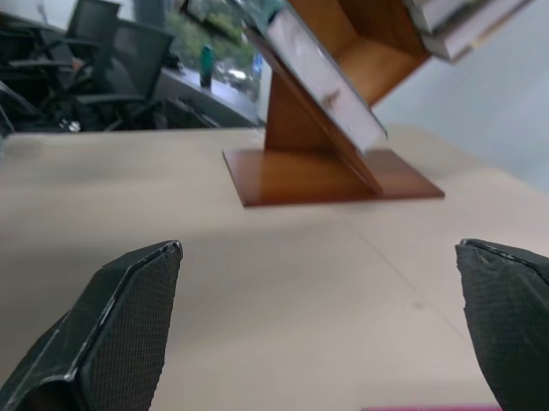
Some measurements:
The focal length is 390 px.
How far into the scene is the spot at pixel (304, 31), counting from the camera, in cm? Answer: Around 33.1 centimetres.
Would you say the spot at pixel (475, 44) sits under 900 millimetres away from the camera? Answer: yes
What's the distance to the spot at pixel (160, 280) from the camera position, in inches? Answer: Roughly 3.5 inches.
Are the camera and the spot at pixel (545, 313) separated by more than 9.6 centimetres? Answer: no
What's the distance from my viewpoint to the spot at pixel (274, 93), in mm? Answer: Around 556 millimetres.
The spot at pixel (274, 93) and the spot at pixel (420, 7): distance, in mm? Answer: It comes to 228 millimetres.
